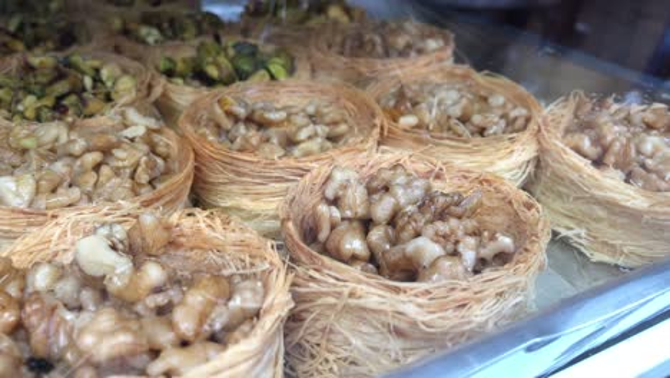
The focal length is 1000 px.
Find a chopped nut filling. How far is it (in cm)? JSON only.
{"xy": [405, 228], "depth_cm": 27.3}
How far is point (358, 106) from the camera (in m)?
0.34
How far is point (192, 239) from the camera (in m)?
0.26
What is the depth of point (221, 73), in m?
0.36
